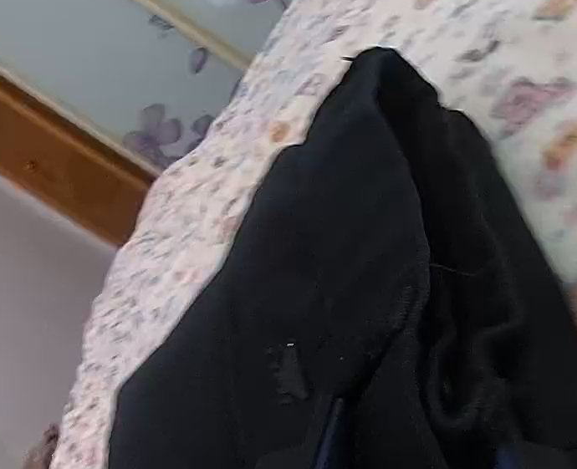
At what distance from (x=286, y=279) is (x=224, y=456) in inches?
2.98

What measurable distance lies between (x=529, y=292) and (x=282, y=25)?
1.20 m

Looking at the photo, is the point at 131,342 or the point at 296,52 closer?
the point at 131,342

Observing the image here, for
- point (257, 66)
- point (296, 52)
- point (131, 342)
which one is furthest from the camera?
point (257, 66)

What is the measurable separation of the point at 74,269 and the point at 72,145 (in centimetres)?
114.5

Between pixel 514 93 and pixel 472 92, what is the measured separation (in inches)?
1.42

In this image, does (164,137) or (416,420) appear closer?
(416,420)

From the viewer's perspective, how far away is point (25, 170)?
328.7 cm

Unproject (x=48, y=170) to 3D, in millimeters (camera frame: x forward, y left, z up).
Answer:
(3271, 1670, 451)

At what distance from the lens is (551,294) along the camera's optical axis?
0.12 meters

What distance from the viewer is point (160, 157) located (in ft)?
8.46

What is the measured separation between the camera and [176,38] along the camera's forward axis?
7.256 ft

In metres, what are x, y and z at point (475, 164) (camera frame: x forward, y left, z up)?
(0.167, -0.063, 0.025)

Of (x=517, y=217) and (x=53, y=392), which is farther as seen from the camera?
(x=53, y=392)

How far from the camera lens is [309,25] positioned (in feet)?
3.39

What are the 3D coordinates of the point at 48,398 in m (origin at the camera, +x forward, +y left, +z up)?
(2.588, 1.401, -0.857)

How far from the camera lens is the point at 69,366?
9.282ft

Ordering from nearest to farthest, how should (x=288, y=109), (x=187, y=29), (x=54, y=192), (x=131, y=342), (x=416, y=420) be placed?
1. (x=416, y=420)
2. (x=288, y=109)
3. (x=131, y=342)
4. (x=187, y=29)
5. (x=54, y=192)

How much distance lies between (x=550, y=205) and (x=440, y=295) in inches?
2.40

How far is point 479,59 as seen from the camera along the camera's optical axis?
0.828 feet

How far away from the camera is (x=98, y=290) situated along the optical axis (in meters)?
3.36

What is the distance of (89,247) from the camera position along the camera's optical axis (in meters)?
3.56

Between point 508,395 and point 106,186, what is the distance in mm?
3444
